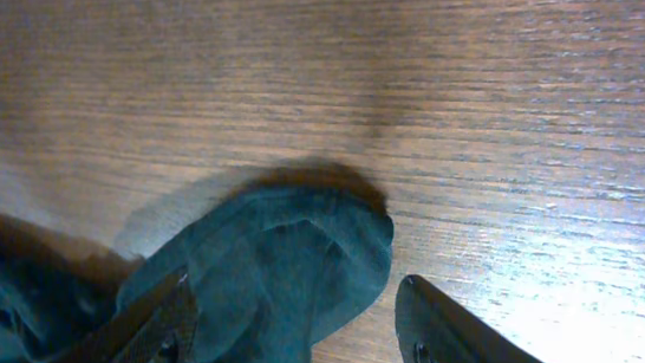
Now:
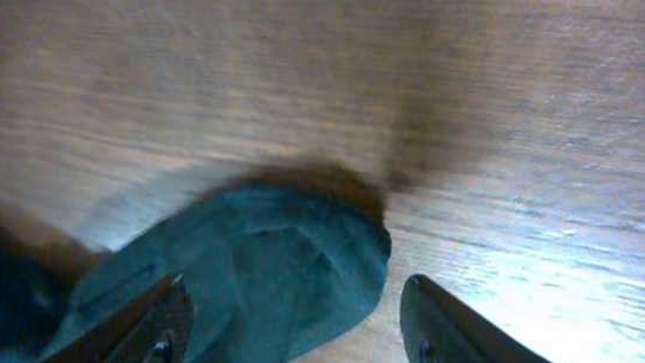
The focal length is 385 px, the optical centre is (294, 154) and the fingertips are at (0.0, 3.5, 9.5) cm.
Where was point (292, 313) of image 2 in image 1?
[312, 299]
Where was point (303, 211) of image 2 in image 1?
[313, 205]
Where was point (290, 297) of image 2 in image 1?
[308, 284]
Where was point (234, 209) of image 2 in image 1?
[252, 209]
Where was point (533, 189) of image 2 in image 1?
[516, 169]
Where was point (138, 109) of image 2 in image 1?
[161, 127]
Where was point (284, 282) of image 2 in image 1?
[302, 271]
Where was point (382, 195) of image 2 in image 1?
[382, 186]
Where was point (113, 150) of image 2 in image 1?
[142, 166]
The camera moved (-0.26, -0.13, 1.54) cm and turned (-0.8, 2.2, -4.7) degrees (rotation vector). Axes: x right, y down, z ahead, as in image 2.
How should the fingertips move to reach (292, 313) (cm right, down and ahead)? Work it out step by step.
Match in image 1: (312, 299)
Lens distortion: small
Corrected for the turn = (312, 299) rotated by (0.8, -2.2, 4.7) degrees = (286, 293)
Shift in y = 293 - 313 = -20 px
Pixels from centre = 293 - 154 = 139 px
Depth = (focal length × move down - pixels from centre × move ahead) / shift = (385 × (-0.13) - 139 × 1.54) / (-20) = (-50.05 - 214.06) / (-20) = -264.11 / (-20) = 13.2 cm
Right of the camera = (x - centre x) × depth / focal length = (292 - 294) × 13.2 / 385 = -0.1 cm
Down from the camera = (y - centre y) × depth / focal length = (313 - 154) × 13.2 / 385 = 5.5 cm
From the fingertips = (right, down, depth) - fingertips = (-0.1, 5.5, 13.2) - (0.0, 3.5, 9.5) = (-0.1, 2.0, 3.7) cm
If I closed now, would that point be between the fingertips? no
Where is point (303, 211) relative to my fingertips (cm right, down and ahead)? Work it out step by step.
Match in image 1: (313, 205)
Lens distortion: small, but there's too little parallax to triangulate reliably
Estimated depth ≈ 12.3 cm
Right of the camera = (x - centre x) × depth / focal length = (303 - 294) × 12.3 / 385 = 0.3 cm
Down from the camera = (y - centre y) × depth / focal length = (211 - 154) × 12.3 / 385 = 1.8 cm
From the fingertips = (right, down, depth) - fingertips = (0.3, 1.8, 12.3) - (0.0, 3.5, 9.5) = (0.3, -1.7, 2.8) cm
If I closed now, would that point be between the fingertips? no
